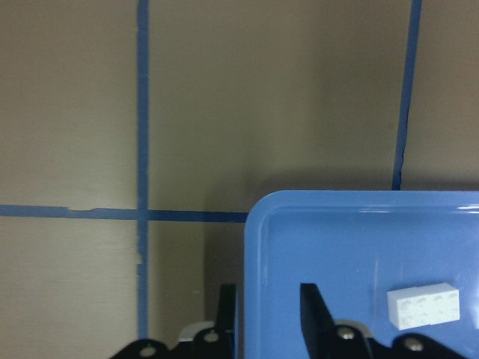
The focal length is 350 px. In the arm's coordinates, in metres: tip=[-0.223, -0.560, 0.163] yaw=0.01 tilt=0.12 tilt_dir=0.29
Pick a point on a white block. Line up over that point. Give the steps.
White block: at (415, 307)
Where the gripper would land: (235, 228)
Offset right in the picture: about 0.170 m
Offset up in the picture: about -0.082 m
Picture right, in the arm's axes = (cos(yaw), sin(yaw)) = (cos(0.01), sin(0.01)) = (1.000, 0.010)
Picture up, in the arm's axes = (-sin(yaw), cos(yaw)) = (-0.010, 1.000)
Move = offset right * picture right + offset up * picture up = 0.170 * (1.000, 0.010) + (-0.082) * (-0.010, 1.000) = (0.171, -0.080) m
Goal = tip + move = (-0.223, -0.560) + (0.171, -0.080) = (-0.052, -0.640) m
Length of the move = sqrt(0.171^2 + (-0.080)^2) = 0.189 m
Lined up before the move (within 0.02 m)? 0.189 >= 0.02, so no
